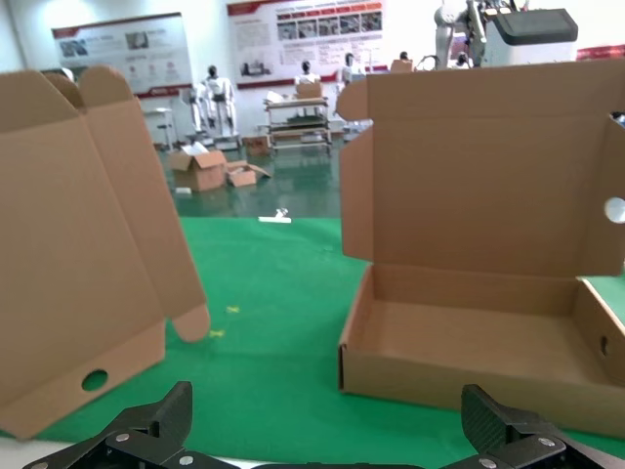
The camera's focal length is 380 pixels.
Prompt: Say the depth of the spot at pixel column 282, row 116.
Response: The estimated depth of the spot at pixel column 282, row 116 from the camera is 4.22 m.

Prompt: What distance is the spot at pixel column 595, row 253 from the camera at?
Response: Measured from the camera, the spot at pixel column 595, row 253 is 0.38 m away.

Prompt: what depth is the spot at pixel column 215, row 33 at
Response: The spot at pixel column 215, row 33 has a depth from the camera of 4.57 m.

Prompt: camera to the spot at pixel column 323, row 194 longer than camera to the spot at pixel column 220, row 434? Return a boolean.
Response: true

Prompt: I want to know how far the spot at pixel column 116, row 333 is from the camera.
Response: As far as I can tell, the spot at pixel column 116, row 333 is 0.37 m from the camera.

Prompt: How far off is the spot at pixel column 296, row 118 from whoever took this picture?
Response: The scene depth at the spot at pixel column 296, row 118 is 4.15 m.

